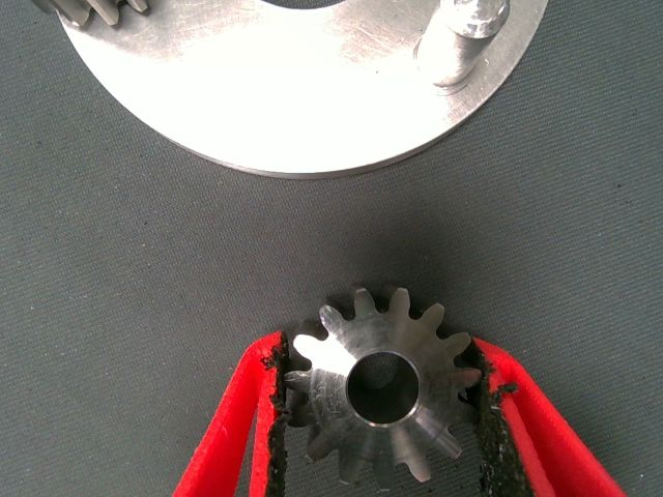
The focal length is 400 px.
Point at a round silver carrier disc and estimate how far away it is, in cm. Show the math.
Pixel: (339, 88)
Edges: (107, 88), (496, 88)
Size in pixels = 496 - 107 = 389 px
True size ≈ 10.4 cm
Distance from the camera = focal length · true size / size in pixels = 400 · 10.4 / 389 = 10.7 cm
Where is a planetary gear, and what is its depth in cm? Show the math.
Pixel: (376, 385)
Edges: (356, 291), (413, 475)
Size in pixels = √((413 - 356)² + (475 - 291)²) = 193 px
True size ≈ 4.0 cm
Distance from the camera = focal length · true size / size in pixels = 400 · 4.0 / 193 = 8.3 cm
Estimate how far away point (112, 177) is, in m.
0.108
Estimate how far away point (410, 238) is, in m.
0.110
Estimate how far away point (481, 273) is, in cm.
11.1
